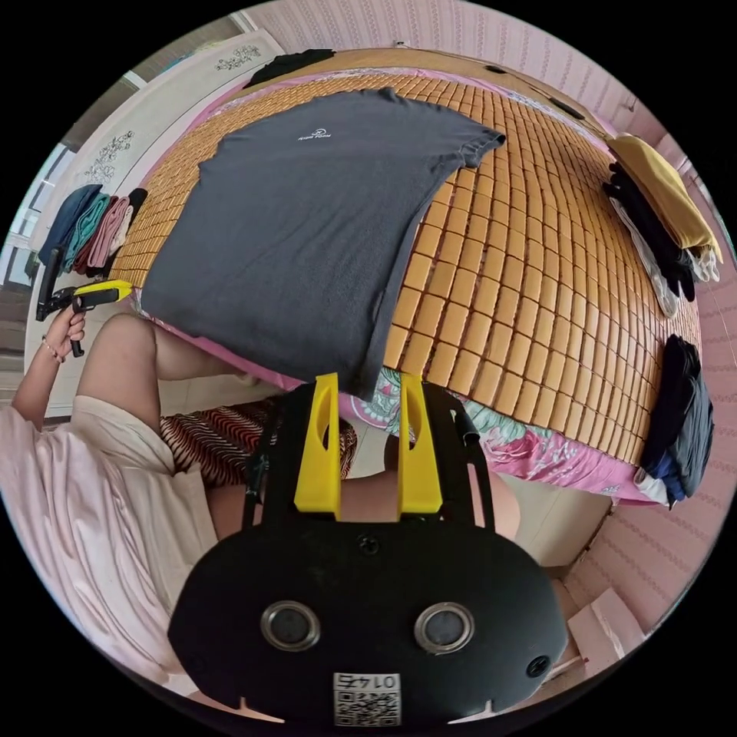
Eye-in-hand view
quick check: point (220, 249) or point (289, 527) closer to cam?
point (289, 527)
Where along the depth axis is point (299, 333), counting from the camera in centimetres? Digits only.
18.9
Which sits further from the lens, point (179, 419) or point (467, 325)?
point (179, 419)
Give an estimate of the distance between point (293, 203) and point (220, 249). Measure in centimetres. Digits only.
10.8
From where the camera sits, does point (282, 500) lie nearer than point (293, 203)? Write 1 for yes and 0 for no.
1
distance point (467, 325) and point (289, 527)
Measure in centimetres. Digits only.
18.6
